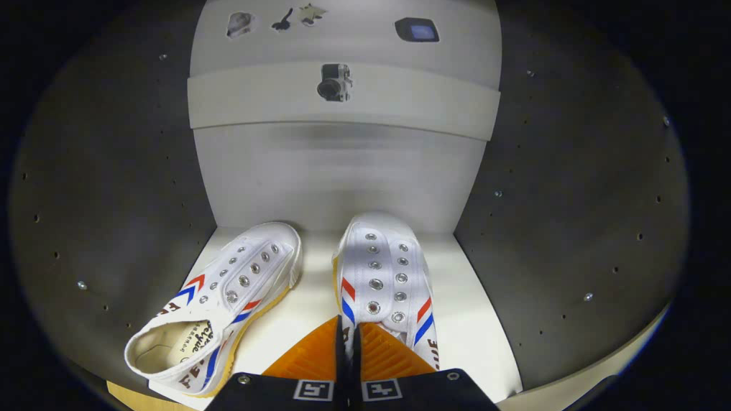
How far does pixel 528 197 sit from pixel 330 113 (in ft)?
0.678

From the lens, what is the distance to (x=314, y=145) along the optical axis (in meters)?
0.231

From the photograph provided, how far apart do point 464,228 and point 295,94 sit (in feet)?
0.884

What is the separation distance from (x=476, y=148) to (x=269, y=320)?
29.7 centimetres

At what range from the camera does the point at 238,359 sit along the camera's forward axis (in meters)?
0.130

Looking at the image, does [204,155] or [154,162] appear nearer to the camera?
[154,162]

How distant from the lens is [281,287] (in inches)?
7.43

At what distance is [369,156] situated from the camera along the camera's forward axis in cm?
24.4

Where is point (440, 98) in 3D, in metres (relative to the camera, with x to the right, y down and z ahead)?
(0.078, -0.126, 0.209)

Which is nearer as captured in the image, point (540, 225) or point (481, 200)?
point (540, 225)

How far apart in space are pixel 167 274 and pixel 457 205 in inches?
13.77

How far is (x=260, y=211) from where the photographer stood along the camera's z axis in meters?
0.275

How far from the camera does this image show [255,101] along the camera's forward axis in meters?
0.194

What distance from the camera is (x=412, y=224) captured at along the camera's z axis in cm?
30.7

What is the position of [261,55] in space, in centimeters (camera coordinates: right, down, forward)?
(-9.5, -16.9, 16.6)

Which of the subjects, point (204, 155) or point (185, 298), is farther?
point (204, 155)

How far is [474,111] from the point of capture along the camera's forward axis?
21.7 cm
